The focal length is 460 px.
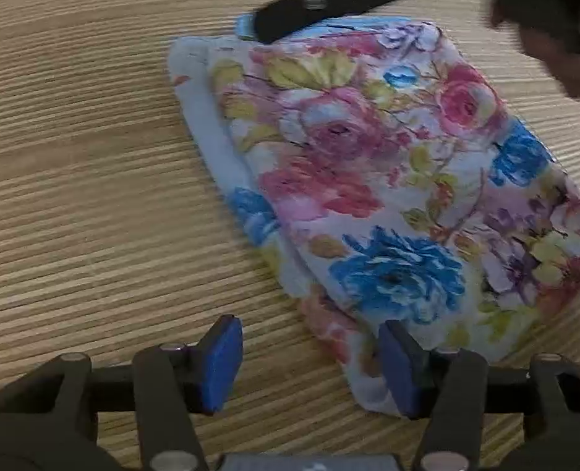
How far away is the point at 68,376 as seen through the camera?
0.083 m

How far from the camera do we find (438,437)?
0.065 metres

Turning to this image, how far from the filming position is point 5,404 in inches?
2.84

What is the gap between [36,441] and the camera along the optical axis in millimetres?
58

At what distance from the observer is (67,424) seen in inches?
2.56

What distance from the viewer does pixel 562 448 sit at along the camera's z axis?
0.181 ft

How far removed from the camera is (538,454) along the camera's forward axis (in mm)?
55

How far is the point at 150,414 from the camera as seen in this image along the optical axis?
0.072m
